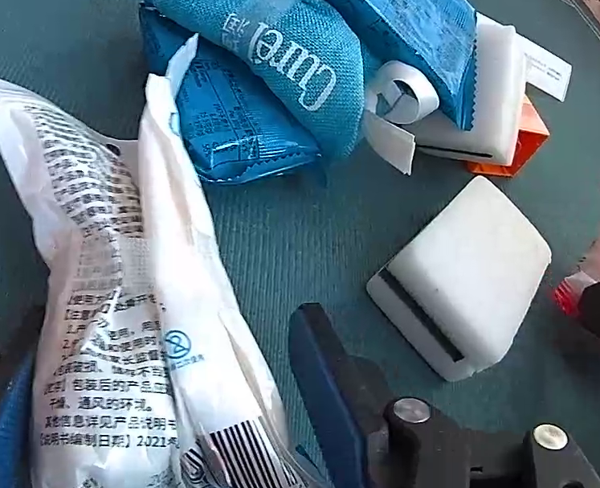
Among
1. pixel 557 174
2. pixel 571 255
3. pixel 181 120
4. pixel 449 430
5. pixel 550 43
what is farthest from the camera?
pixel 550 43

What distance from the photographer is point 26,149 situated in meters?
0.098

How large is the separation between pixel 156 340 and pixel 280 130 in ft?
0.297

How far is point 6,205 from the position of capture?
0.130 m

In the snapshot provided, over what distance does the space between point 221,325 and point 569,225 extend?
8.24 inches

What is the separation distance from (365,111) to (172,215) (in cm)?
8.6

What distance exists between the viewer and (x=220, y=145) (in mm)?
147

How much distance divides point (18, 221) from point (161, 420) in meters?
0.086

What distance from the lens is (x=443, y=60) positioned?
163 mm

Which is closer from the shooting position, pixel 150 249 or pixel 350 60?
pixel 150 249

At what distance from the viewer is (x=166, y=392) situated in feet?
0.271

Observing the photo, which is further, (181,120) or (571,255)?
(571,255)

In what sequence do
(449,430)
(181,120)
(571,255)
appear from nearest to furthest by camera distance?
(449,430), (181,120), (571,255)

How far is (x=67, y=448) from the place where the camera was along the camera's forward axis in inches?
2.87

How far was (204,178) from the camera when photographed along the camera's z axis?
0.148 metres

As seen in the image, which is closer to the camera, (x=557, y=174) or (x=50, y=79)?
(x=50, y=79)

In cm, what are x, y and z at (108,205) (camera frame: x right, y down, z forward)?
(-4.0, -0.8, 9.8)

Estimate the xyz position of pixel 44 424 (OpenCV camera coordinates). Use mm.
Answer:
(-43, 34, 76)

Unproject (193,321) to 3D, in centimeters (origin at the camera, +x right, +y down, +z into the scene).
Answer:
(-1.9, 1.4, 8.8)

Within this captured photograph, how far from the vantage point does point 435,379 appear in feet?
0.509

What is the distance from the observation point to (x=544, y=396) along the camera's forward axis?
0.169 meters
